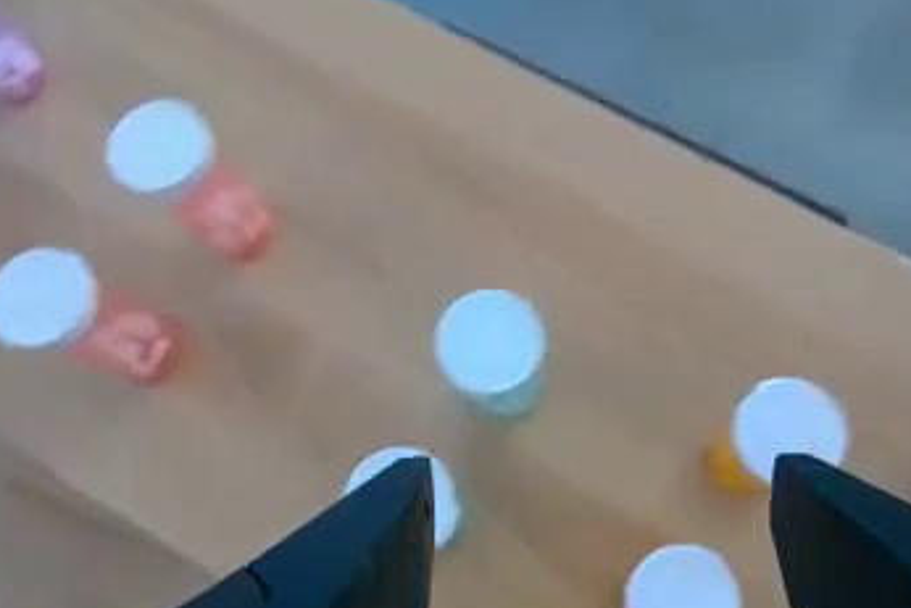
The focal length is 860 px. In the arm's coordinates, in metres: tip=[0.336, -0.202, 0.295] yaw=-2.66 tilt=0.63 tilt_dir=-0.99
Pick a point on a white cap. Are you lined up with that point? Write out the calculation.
White cap: at (680, 590)
Going straight down, the gripper lands at: (608, 539)
Error right in the image ≈ 0.016 m
Error up in the image ≈ -0.015 m
Image right, in the arm's axes = (cos(yaw), sin(yaw)) = (cos(-2.66), sin(-2.66)) = (-0.886, -0.463)
Image up, in the arm's axes = (-sin(yaw), cos(yaw)) = (0.463, -0.886)
Move = error right × image right + error up × image up = 0.016 × (-0.886, -0.463) + (-0.015) × (0.463, -0.886) = (-0.021, 0.006) m
Goal = tip + move = (0.336, -0.202) + (-0.021, 0.006) = (0.315, -0.196) m
Distance to move = √((-0.021)² + 0.006²) = 0.022 m
Lined up (within 0.02 m)? 0.022 ≥ 0.02, so no
